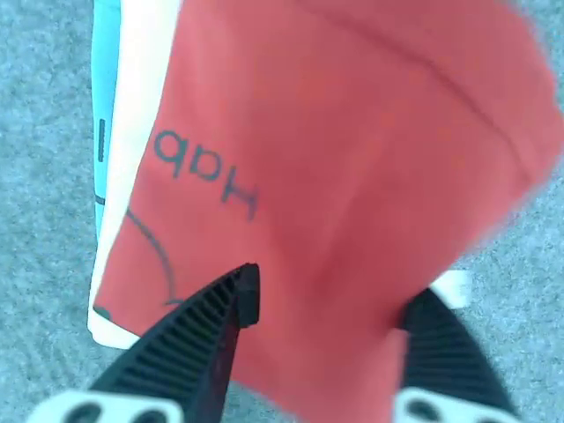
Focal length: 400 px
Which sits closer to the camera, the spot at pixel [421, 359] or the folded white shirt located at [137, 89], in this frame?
the spot at pixel [421, 359]

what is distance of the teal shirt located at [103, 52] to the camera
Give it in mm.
159 mm

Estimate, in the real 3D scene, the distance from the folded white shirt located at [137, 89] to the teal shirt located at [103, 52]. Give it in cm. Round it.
3 cm

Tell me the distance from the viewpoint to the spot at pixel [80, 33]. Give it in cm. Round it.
18 cm

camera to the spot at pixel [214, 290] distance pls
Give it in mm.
115 mm

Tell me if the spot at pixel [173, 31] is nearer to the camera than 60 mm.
no

